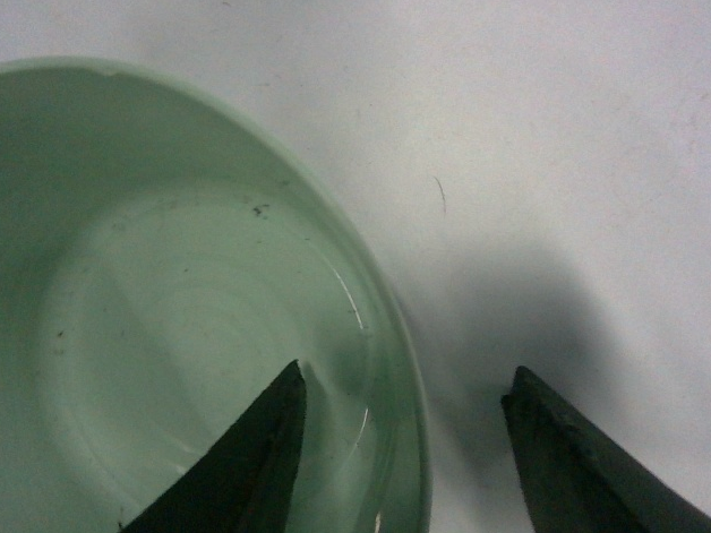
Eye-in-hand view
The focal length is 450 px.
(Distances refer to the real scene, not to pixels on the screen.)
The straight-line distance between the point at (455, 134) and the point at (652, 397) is 72 mm.
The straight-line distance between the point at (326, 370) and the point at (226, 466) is 40 mm.
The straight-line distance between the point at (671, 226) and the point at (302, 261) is 81 mm.
